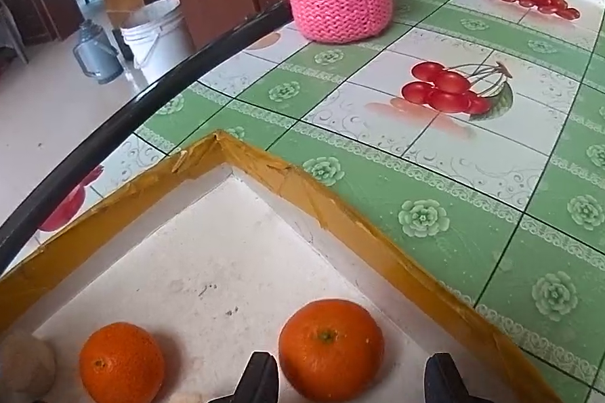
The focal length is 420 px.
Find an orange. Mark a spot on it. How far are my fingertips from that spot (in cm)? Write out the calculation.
Where the fingertips would meet: at (349, 370), depth: about 12.9 cm
Orange: at (331, 349), depth: about 12.6 cm
Ahead = object depth - fingertip depth = 12.6 - 12.9 = -0.3 cm
Right of the fingertips: about -0.6 cm
Down from the fingertips: about -0.7 cm
Distance = sqrt(ahead^2 + right^2 + down^2) = sqrt((-0.3)^2 + (-0.6)^2 + (-0.7)^2) = 1.0 cm
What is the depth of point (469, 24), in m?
0.290
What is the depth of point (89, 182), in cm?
22.7
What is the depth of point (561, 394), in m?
0.135
